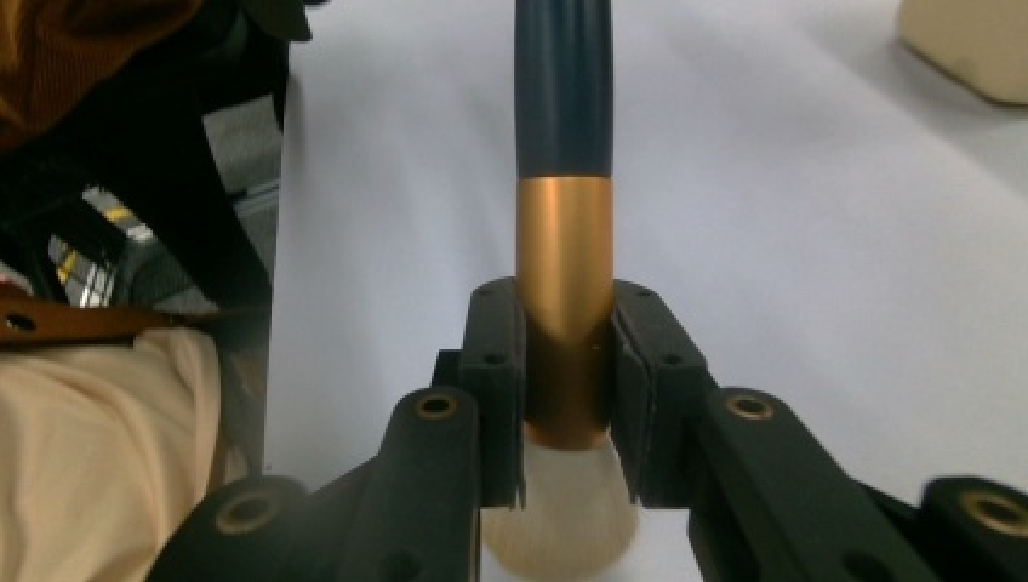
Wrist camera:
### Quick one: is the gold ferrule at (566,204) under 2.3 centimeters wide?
yes

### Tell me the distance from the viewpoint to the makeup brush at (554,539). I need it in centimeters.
7.7 centimeters

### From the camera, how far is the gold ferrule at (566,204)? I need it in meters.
0.073 meters

